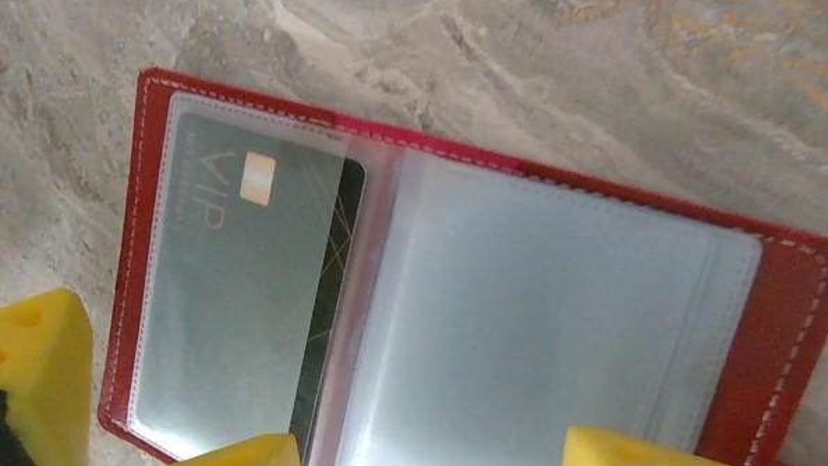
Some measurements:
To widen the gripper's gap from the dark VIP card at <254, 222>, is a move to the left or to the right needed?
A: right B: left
A

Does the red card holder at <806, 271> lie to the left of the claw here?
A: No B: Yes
A

